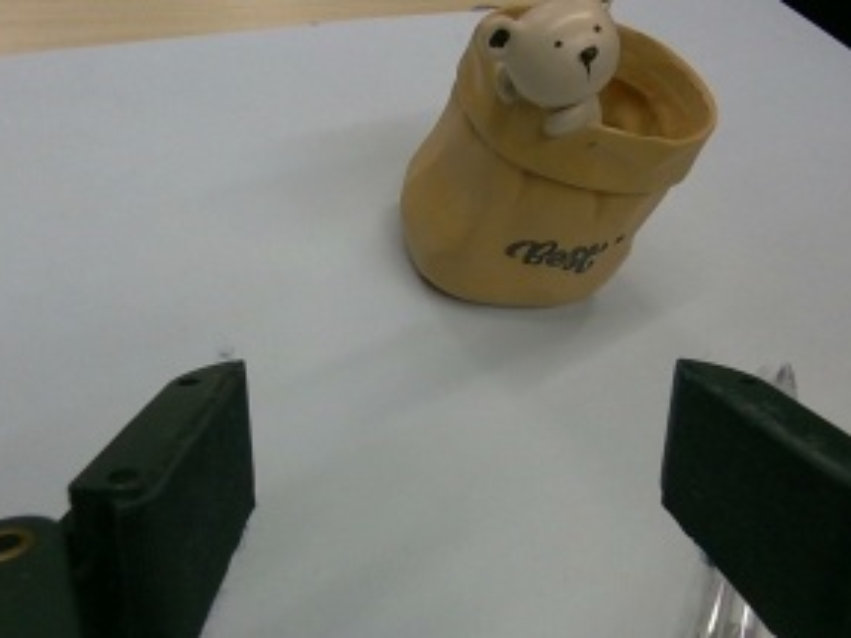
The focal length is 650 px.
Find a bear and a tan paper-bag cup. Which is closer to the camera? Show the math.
Bear: at (550, 43), depth ≈ 15.1 cm
Tan paper-bag cup: at (529, 203), depth ≈ 19.0 cm
Comparison: 15.1 < 19.0
Closer: bear
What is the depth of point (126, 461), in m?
0.071
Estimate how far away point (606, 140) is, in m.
0.173
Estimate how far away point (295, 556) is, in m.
0.164
